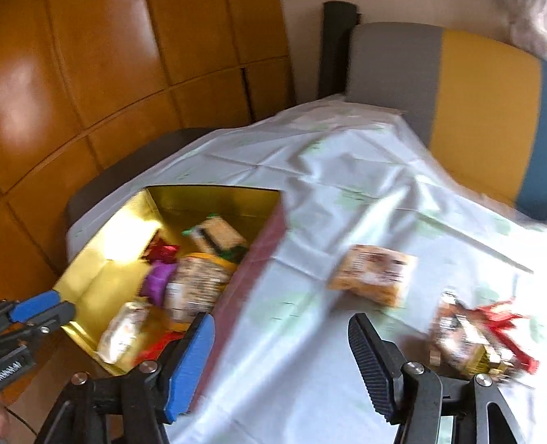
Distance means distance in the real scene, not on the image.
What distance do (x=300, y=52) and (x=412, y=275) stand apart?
1.430m

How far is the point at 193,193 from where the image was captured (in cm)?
38.7

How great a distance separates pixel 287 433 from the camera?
0.491ft

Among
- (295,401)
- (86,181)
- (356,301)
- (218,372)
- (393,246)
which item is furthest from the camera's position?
(86,181)

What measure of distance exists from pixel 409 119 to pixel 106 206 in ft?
3.230

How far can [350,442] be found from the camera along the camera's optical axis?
0.445 feet

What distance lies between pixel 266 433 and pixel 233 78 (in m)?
1.280

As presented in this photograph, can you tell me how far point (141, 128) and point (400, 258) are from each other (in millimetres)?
978

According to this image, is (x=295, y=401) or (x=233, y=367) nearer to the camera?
(x=295, y=401)

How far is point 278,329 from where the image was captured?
23.0 cm

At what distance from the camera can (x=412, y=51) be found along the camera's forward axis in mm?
656

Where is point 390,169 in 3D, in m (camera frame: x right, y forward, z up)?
(0.208, 0.416, 0.099)

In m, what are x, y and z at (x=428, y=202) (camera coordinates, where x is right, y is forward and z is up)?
(0.235, 0.334, 0.036)

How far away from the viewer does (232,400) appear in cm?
18.0

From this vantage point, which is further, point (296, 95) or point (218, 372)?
point (296, 95)

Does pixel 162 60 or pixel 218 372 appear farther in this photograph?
pixel 162 60

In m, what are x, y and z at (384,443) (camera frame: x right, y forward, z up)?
(0.089, 0.128, -0.173)

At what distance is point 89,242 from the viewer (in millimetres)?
321

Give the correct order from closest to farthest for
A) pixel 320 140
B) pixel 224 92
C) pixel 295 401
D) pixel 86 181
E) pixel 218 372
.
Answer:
pixel 295 401
pixel 218 372
pixel 320 140
pixel 86 181
pixel 224 92

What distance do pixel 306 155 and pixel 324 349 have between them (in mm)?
357

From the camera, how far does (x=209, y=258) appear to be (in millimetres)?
271

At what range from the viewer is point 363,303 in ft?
0.769

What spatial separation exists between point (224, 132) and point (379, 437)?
766 mm
